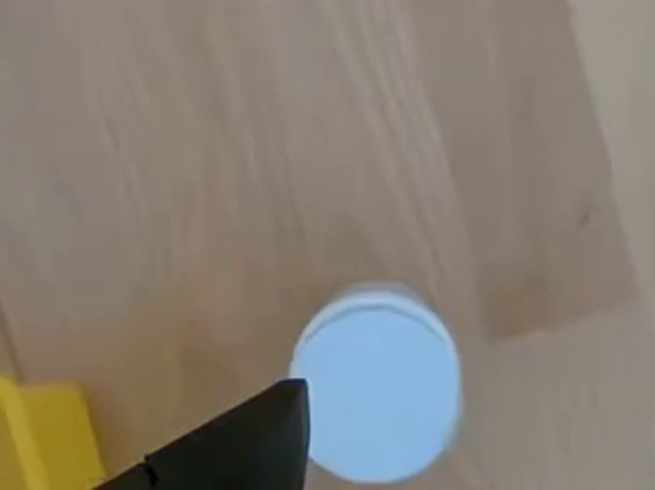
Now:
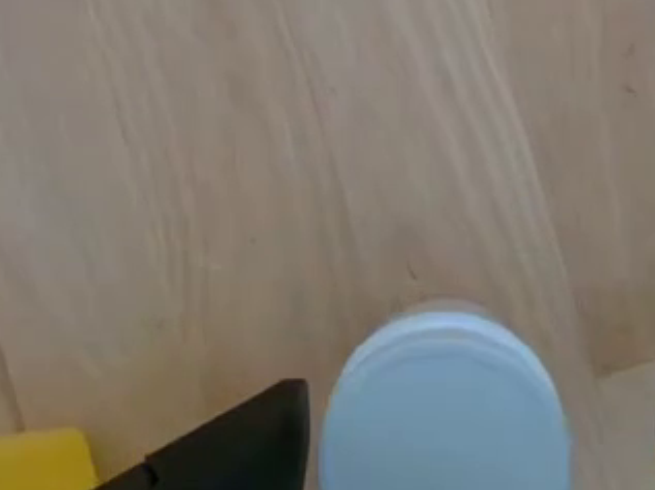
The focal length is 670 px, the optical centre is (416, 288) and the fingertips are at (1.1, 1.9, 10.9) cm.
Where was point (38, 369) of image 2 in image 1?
[37, 331]
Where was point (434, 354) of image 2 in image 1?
[370, 320]
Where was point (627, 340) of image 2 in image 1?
[515, 313]
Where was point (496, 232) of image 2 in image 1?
[417, 223]
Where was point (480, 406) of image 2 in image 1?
[400, 357]
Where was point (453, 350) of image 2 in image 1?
[382, 317]
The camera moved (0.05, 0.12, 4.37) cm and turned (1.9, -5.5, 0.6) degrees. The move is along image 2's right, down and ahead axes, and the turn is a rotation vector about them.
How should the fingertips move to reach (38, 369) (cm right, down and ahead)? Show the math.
Same point in image 1: (37, 331)
Lens distortion: small
Corrected for the turn = (37, 331) rotated by (-1.9, 5.5, -0.6) degrees = (117, 354)
Shift in x = 117 - 38 = 79 px
Pixels from centre = 117 - 416 = -299 px
Depth = (focal length × move right - pixels from centre × move ahead) / shift = (670 × 0.05 - (-299) × 4.37) / 79 = (33.5 - (-1306.63)) / 79 = 1340.13 / 79 = 17.0 cm
Right of the camera = (x - centre x) × depth / focal length = (38 - 416) × 17.0 / 670 = -9.6 cm
Down from the camera = (y - centre y) × depth / focal length = (369 - 288) × 17.0 / 670 = 2.1 cm
Offset = (right, down, depth) - fingertips = (-9.6, 2.1, 17.0) - (1.1, 1.9, 10.9) = (-10.7, 0.2, 6.1) cm
Between the fingers? no
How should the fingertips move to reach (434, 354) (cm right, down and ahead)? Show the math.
Same point in image 1: (370, 320)
Lens distortion: small, but there's too little parallax to triangulate reliably
Estimated depth ≈ 9.8 cm
Right of the camera = (x - centre x) × depth / focal length = (434 - 416) × 9.8 / 670 = 0.3 cm
Down from the camera = (y - centre y) × depth / focal length = (354 - 288) × 9.8 / 670 = 1.0 cm
Offset = (right, down, depth) - fingertips = (0.3, 1.0, 9.8) - (1.1, 1.9, 10.9) = (-0.8, -0.9, -1.1) cm
Between the fingers? maybe
